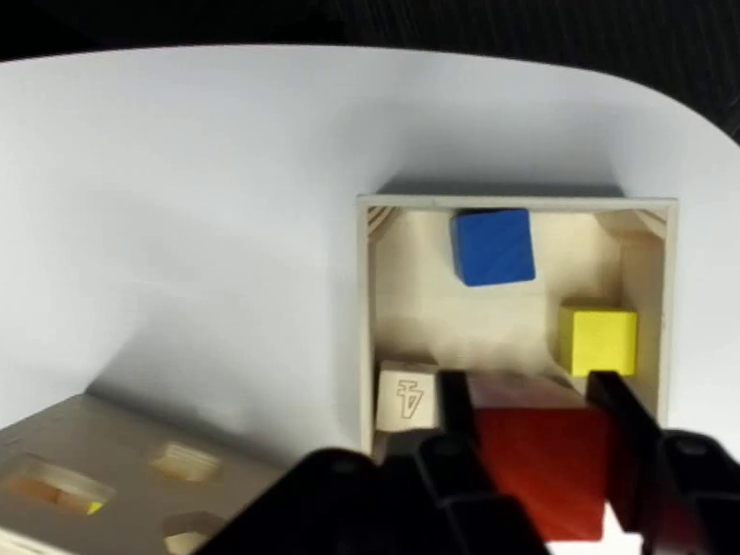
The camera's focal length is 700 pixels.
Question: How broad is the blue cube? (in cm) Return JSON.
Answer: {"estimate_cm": 3.3}

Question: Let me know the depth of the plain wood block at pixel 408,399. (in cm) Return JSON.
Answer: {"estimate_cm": 32.6}

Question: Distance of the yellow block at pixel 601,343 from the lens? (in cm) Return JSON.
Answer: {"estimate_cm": 32.7}

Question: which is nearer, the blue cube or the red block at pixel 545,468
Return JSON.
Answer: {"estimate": "red block"}

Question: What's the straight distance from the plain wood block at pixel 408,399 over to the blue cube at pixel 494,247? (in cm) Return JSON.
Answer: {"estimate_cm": 8.2}

